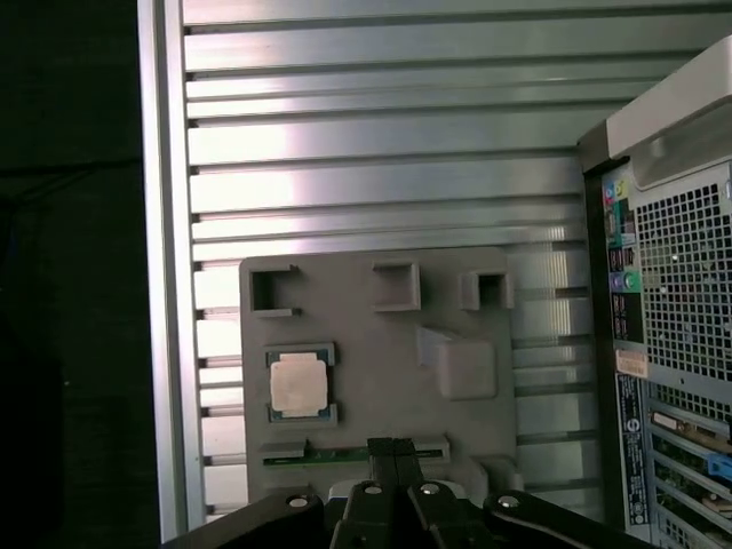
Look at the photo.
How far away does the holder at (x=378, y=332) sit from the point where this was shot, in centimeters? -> 36.8 cm
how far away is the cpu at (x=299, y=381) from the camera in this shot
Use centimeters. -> 35.0 cm
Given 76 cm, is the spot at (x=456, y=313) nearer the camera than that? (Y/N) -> Y
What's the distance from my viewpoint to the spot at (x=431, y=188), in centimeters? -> 37.9 cm
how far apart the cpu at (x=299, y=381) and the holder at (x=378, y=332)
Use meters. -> 0.073 m
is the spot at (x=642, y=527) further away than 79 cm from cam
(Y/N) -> N
